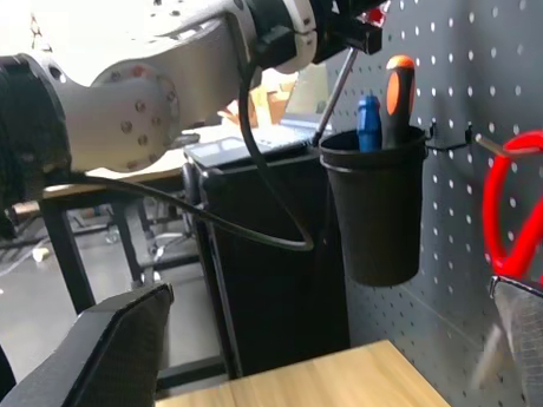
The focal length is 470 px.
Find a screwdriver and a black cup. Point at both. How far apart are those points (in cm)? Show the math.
Screwdriver: pixel (401, 83), depth ~ 32.9 cm
Black cup: pixel (378, 183), depth ~ 32.8 cm
Gap across the image ~ 7.4 cm
Depth gap = 32.9 - 32.8 = 0.1 cm
Distance = sqrt(gap across the image**2 + depth gap**2) = sqrt(7.4**2 + 0.1**2) = 7.4 cm
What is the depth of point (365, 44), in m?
0.27
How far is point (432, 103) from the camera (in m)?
0.37
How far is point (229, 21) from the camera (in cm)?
23.2
